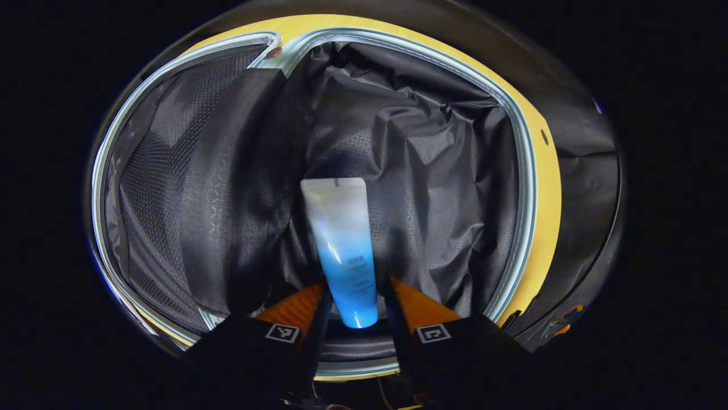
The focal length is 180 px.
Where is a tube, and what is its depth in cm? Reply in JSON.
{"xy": [343, 245], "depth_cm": 10.1}
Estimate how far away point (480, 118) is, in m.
0.16
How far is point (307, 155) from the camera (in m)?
0.14
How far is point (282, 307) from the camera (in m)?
0.09
